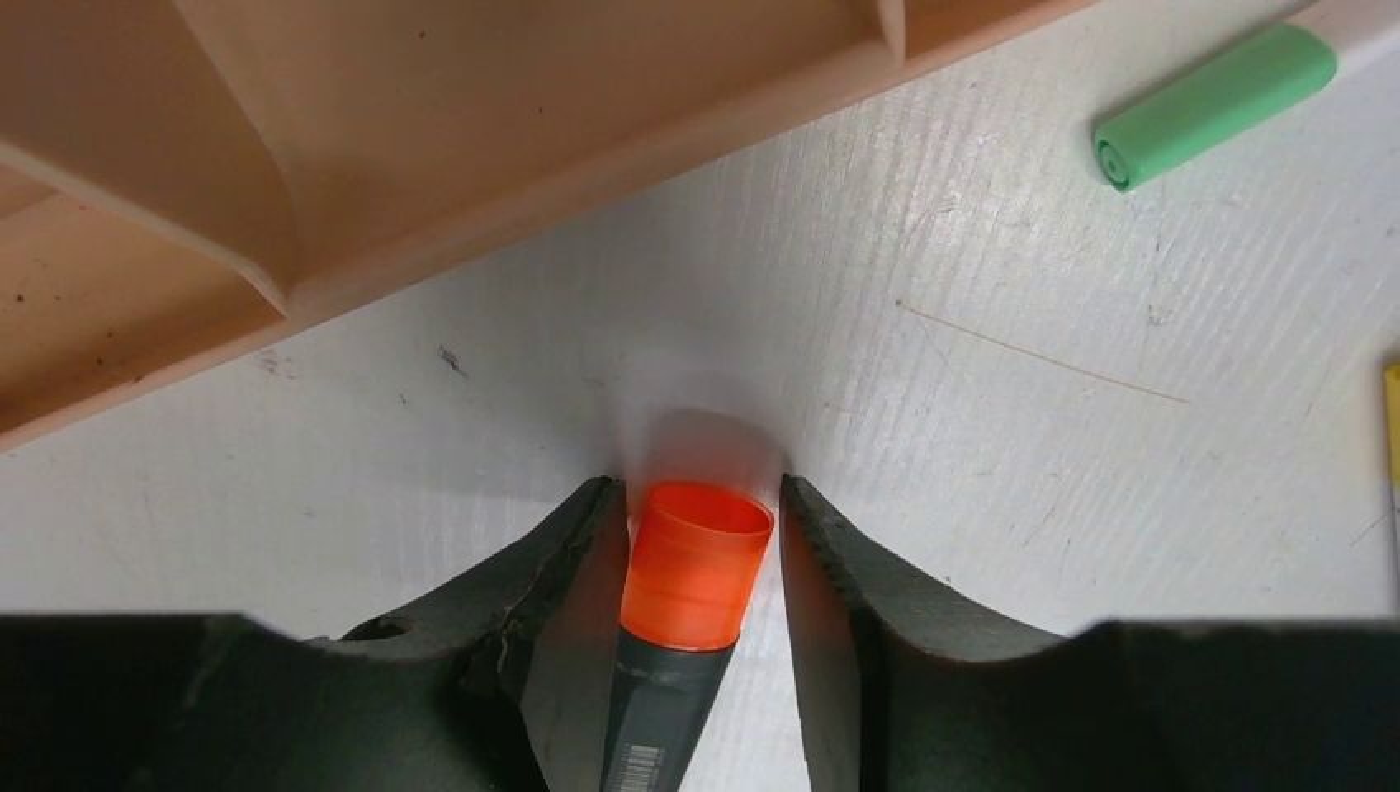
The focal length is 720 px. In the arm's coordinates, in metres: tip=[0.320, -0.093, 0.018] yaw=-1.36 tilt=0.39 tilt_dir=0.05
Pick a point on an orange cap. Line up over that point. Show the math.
Orange cap: pixel (697, 565)
Where the gripper would land: (703, 490)
Offset right in the picture ≈ -0.002 m
Offset up in the picture ≈ -0.004 m
Picture right, in the arm's axes = (cos(yaw), sin(yaw)) = (cos(-1.36), sin(-1.36)) = (0.209, -0.978)
Picture up, in the arm's axes = (-sin(yaw), cos(yaw)) = (0.978, 0.209)
Move = offset right · picture right + offset up · picture up = -0.002 · (0.209, -0.978) + (-0.004) · (0.978, 0.209) = (-0.004, 0.001) m
Target = tip + move = (0.320, -0.093) + (-0.004, 0.001) = (0.316, -0.092) m
Length of the move = √((-0.004)² + 0.001²) = 0.004 m
Lined up before the move (within 0.02 m)? 0.004 < 0.02, so yes
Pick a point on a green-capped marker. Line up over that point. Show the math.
Green-capped marker: pixel (1214, 104)
Where the gripper would land: (703, 490)
Offset right in the picture ≈ 0.079 m
Offset up in the picture ≈ 0.075 m
Picture right, in the arm's axes = (cos(yaw), sin(yaw)) = (cos(-1.36), sin(-1.36)) = (0.209, -0.978)
Picture up, in the arm's axes = (-sin(yaw), cos(yaw)) = (0.978, 0.209)
Move = offset right · picture right + offset up · picture up = 0.079 · (0.209, -0.978) + 0.075 · (0.978, 0.209) = (0.090, -0.062) m
Target = tip + move = (0.320, -0.093) + (0.090, -0.062) = (0.410, -0.155) m
Length of the move = √(0.090² + (-0.062)²) = 0.109 m
Lined up before the move (within 0.02 m)? 0.109 ≥ 0.02, so no
